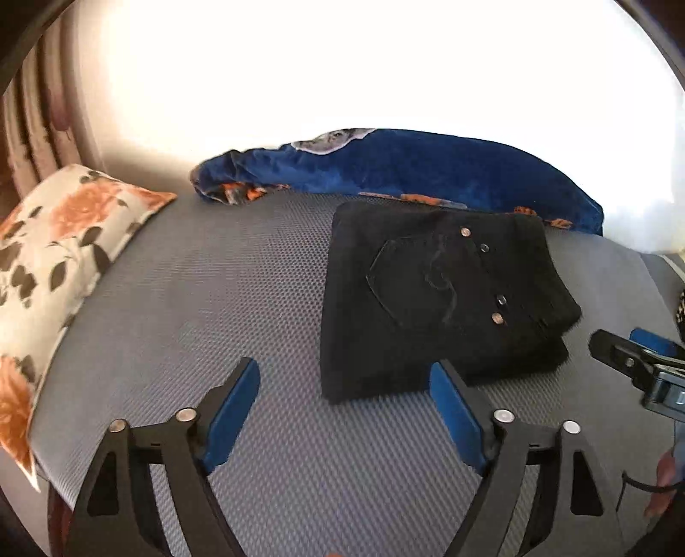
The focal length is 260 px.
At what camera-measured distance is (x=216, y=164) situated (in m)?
0.40

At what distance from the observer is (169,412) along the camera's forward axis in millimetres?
190

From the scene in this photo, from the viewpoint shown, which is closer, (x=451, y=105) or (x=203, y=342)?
(x=203, y=342)

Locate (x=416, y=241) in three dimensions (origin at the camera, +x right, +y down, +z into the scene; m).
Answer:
(0.082, -0.054, 0.279)

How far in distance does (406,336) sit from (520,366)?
11.6cm

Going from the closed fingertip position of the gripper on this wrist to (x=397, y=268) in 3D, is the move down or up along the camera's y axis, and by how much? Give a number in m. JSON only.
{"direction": "up", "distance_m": 0.057}

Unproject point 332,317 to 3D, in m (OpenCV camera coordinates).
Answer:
(-0.008, 0.023, 0.229)

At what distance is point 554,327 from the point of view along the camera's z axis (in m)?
0.18

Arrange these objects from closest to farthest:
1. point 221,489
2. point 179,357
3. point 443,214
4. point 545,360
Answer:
point 221,489
point 545,360
point 179,357
point 443,214

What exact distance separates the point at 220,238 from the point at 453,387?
370 mm

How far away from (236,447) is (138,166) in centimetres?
72.4

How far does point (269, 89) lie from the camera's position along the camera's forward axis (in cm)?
36.4

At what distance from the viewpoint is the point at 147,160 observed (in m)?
0.48

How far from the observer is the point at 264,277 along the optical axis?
305mm

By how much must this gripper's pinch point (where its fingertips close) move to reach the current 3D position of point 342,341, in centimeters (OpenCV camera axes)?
(0.1, 0.7, 8.3)

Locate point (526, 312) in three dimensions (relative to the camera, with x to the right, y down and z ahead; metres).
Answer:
(0.177, 0.021, 0.209)

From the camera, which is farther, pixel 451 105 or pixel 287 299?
pixel 451 105

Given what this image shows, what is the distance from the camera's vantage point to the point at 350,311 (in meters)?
0.23

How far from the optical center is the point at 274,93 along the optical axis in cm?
37.0

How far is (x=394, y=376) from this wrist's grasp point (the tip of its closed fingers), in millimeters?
78

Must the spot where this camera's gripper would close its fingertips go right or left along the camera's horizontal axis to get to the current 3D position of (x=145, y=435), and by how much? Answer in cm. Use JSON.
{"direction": "left", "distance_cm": 6.4}

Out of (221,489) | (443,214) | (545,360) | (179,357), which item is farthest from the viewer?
(443,214)

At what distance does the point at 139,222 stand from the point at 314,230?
1.178 ft

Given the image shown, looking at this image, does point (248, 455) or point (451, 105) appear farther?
point (451, 105)

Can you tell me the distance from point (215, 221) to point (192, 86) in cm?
32.4

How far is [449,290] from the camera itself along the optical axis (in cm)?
24.3

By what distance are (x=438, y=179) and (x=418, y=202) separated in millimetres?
52
